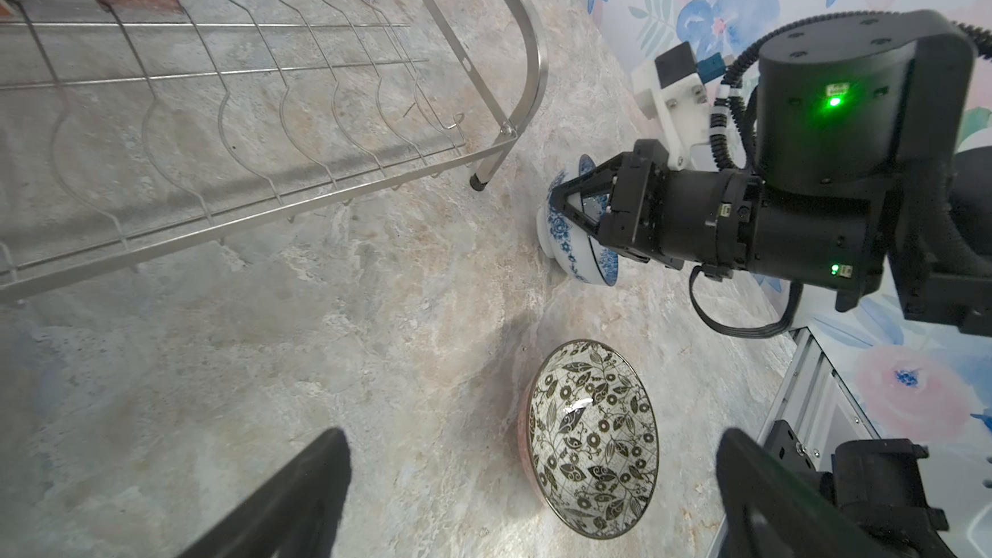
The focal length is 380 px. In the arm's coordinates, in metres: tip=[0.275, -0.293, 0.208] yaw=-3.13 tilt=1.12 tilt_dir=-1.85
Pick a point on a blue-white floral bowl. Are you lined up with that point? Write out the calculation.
Blue-white floral bowl: at (589, 261)
Spot straight below the gripper: (371, 477)
Gap right in the image ≈ 0.142 m
Gap up in the image ≈ 0.152 m
Image right, in the arm's axes = (cos(yaw), sin(yaw)) = (cos(-3.13), sin(-3.13)) = (-1.000, -0.012)
Image up, in the arm's axes = (-sin(yaw), cos(yaw)) = (0.012, -1.000)
Move = gap right × image right + gap up × image up = 0.142 × (-1.000, -0.012) + 0.152 × (0.012, -1.000) = (-0.140, -0.154) m
New position = tip + move = (0.275, -0.293) + (-0.140, -0.154) = (0.135, -0.447) m
Length of the move = √((-0.140)² + (-0.154)²) = 0.208 m
Lined up (within 0.02 m)? 0.208 ≥ 0.02, so no
